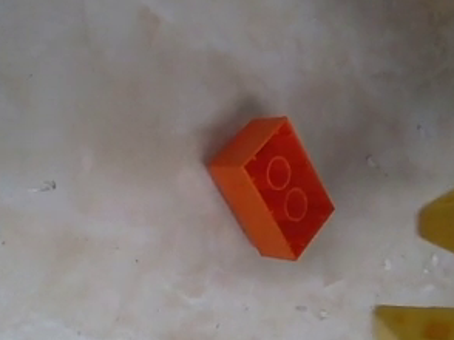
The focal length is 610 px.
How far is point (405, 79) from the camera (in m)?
0.329
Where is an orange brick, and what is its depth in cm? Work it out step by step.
Pixel: (267, 180)
Edge pixels: (240, 132), (307, 245)
Apparent size = sqrt((307 - 240)^2 + (245 - 132)^2) = 131 px
Physical size: about 5.2 cm
Depth = focal length * physical size / apparent size = 610 * 5.2 / 131 = 24.2 cm
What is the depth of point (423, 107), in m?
0.341
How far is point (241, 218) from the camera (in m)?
0.242
